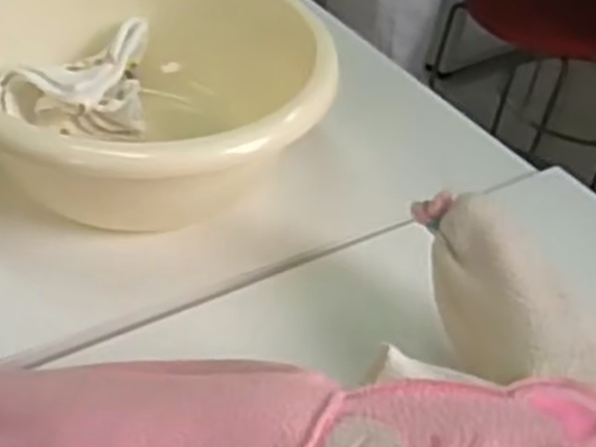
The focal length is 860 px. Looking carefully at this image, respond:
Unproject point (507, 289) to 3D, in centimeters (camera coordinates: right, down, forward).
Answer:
(9.9, 3.2, 44.0)

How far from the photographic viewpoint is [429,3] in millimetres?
1259

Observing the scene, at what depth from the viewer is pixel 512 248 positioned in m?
0.458

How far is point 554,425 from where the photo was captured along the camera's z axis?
369 millimetres

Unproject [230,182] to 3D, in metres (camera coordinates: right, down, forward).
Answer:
(-0.045, -0.026, 0.561)

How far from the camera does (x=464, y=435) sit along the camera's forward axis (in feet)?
1.176

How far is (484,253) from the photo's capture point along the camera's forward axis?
1.489 feet

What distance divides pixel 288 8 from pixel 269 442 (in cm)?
31.8

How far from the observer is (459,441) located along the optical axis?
35.7 centimetres

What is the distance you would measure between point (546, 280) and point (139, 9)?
0.360 metres

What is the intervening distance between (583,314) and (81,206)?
29.9 cm

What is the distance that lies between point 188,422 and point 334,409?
0.062m

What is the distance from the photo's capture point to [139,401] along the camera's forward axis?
14.87 inches

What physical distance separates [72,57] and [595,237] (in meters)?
0.382

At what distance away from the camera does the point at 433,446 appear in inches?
13.92

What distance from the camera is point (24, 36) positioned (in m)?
0.586

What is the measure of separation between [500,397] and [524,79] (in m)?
1.782

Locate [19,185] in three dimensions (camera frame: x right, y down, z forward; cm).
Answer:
(-17.9, -2.4, 53.4)
